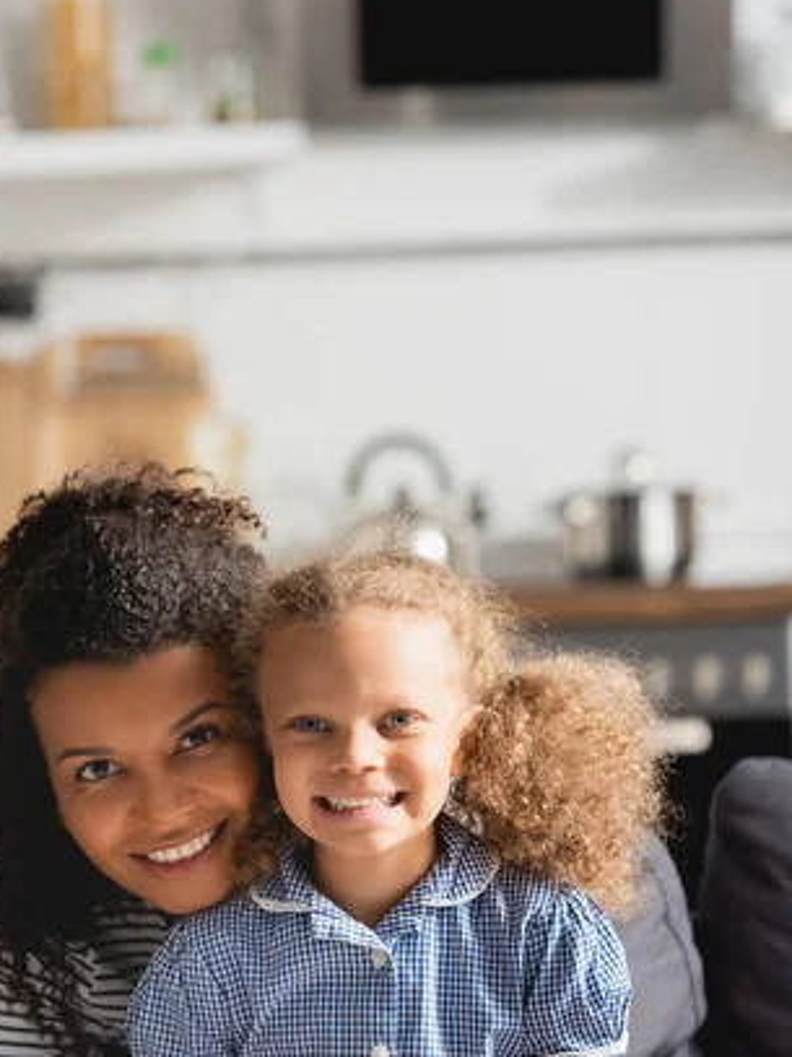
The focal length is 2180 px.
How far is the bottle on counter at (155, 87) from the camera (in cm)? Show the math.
Edge pixels: (152, 39), (151, 125)
Real size ~ 17.6 cm
Size in the image = sqrt((152 - 151)**2 + (125 - 39)**2) = 86 px
Depth = focal length * real size / size in the image = 2180 * 17.6 / 86 = 446.1 cm
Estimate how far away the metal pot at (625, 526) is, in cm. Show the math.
Edge pixels: (554, 513), (697, 513)
Real size ~ 26.8 cm
Size in the image = 697 - 554 = 143 px
Depth = focal length * real size / size in the image = 2180 * 26.8 / 143 = 408.6 cm
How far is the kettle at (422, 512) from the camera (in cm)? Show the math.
Edge pixels: (345, 504), (486, 504)
Real size ~ 28.8 cm
Size in the image = 486 - 345 = 141 px
Depth = focal length * real size / size in the image = 2180 * 28.8 / 141 = 445.3 cm
